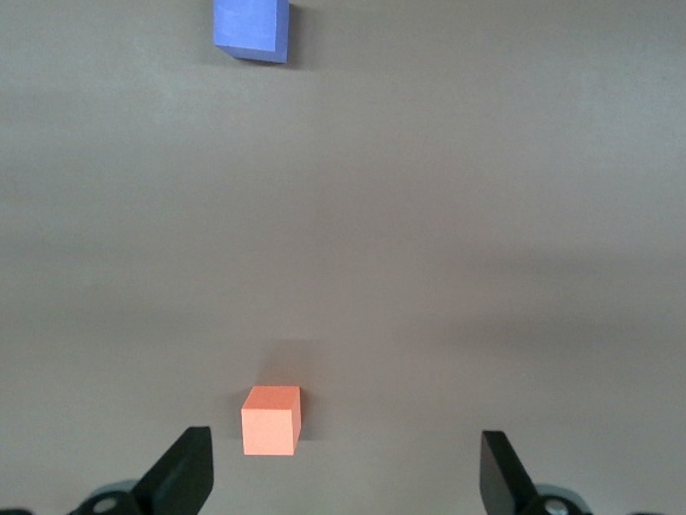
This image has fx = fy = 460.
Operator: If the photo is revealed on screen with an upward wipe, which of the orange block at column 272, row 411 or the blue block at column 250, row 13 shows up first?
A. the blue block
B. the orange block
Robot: B. the orange block
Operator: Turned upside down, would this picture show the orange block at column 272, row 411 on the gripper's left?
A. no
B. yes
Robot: A. no
